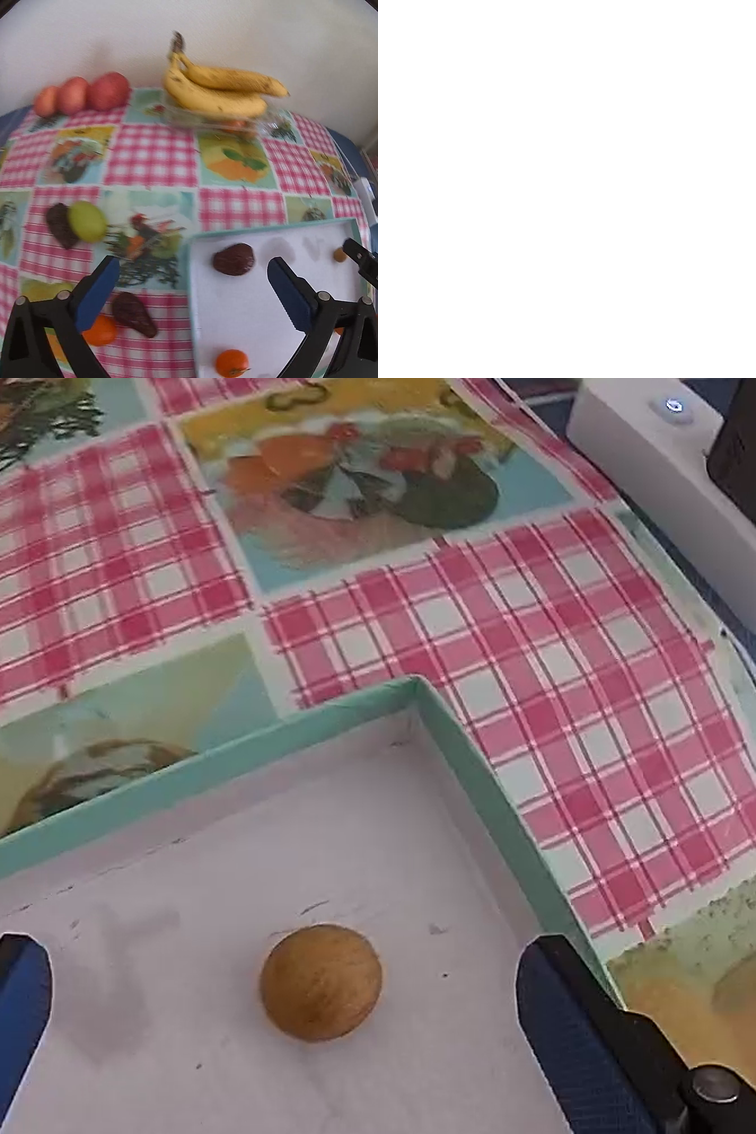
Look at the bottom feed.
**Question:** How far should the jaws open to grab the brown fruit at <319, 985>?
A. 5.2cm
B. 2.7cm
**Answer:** B

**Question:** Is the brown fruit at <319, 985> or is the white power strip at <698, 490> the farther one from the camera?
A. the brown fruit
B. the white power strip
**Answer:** B

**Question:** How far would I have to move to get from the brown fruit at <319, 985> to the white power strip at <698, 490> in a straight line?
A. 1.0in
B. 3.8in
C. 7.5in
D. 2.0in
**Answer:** C

